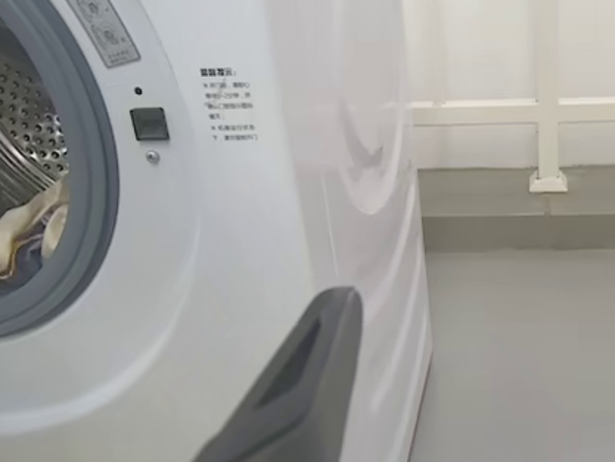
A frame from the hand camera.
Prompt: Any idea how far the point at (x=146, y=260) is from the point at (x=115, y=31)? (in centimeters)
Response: 15.8 centimeters.

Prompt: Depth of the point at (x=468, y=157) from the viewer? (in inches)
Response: 57.9 inches.

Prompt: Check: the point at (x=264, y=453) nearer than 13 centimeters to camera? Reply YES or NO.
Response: YES.

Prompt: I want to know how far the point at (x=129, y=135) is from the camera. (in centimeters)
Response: 51.8 centimeters.

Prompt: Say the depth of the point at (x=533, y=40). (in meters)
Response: 1.336 meters.

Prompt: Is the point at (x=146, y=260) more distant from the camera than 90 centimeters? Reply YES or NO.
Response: NO.

